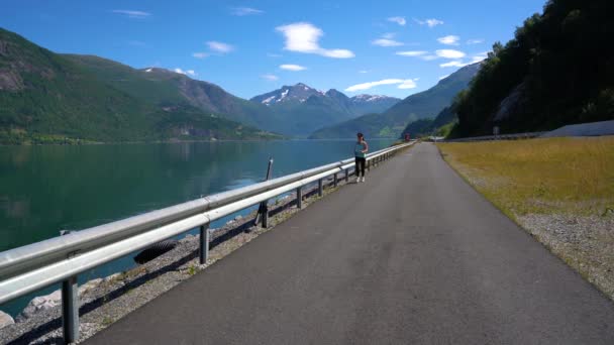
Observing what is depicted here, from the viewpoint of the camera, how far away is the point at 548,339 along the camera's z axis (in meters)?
3.75

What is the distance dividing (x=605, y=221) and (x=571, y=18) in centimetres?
6507

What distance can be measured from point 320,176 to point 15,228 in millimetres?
20023

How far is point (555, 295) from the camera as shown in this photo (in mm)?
4828

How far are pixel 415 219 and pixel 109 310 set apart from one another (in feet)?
21.8

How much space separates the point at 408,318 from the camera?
417 cm

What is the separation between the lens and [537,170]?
20.0 m

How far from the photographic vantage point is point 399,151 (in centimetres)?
4950

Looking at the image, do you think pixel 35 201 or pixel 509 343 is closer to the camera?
pixel 509 343

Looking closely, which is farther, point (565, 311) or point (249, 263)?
point (249, 263)

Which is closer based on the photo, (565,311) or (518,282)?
(565,311)

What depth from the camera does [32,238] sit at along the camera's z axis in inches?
885

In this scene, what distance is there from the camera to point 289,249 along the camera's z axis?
6.98 metres

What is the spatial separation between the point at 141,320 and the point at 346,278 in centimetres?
233

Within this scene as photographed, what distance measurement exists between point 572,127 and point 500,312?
53.4 m

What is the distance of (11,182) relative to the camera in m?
50.3

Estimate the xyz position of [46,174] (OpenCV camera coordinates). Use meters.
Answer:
(-34.85, 0.20, 60.44)

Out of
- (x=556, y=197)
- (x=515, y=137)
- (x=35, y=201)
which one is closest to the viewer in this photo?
(x=556, y=197)

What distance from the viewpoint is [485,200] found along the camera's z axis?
1246 cm

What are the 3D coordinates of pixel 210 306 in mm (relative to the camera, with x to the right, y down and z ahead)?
(-972, 1349, 4547)

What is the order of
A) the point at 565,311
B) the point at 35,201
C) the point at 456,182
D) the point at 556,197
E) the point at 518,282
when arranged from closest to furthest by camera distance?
the point at 565,311
the point at 518,282
the point at 556,197
the point at 456,182
the point at 35,201

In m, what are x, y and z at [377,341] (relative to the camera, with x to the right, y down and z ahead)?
(0.57, 1.38, 3.68)

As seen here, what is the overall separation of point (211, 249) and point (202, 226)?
3.68 feet
